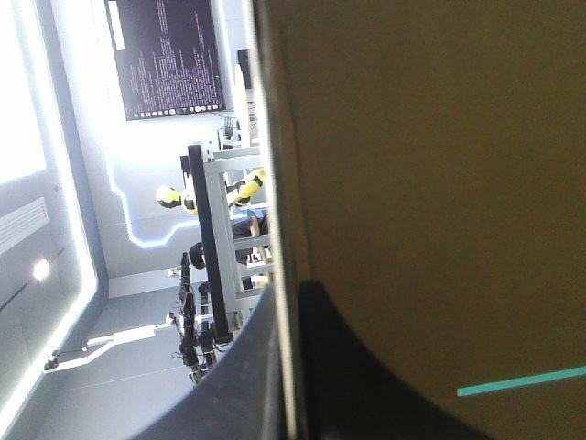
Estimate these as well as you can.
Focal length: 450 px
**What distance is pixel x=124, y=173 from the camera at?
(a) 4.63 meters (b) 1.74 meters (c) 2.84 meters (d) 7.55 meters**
a

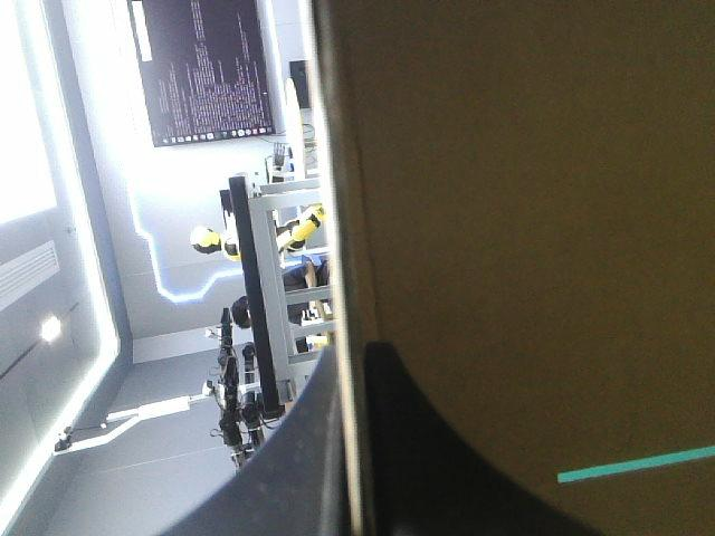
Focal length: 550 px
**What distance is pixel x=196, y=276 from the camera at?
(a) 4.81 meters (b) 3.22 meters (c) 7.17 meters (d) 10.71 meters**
a

